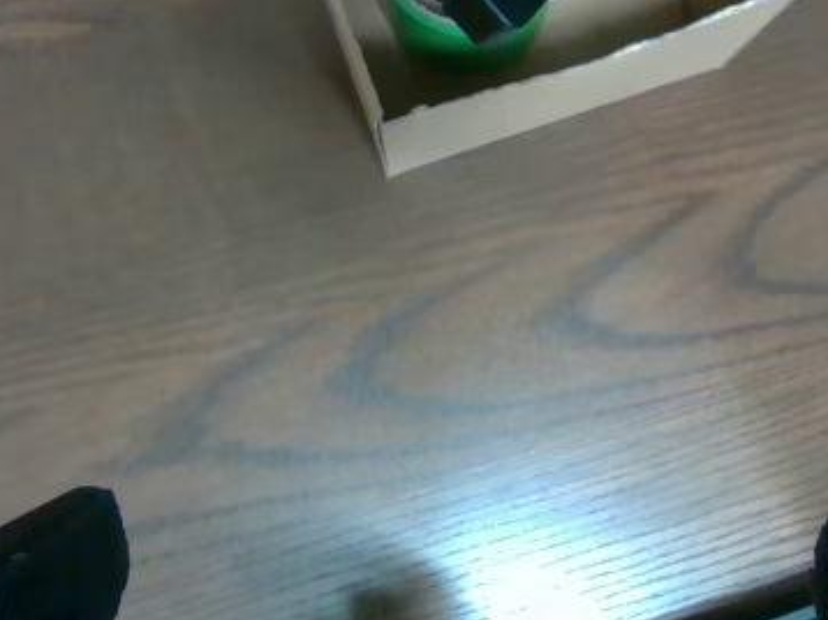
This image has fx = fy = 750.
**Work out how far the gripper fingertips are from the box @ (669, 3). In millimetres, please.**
380 mm

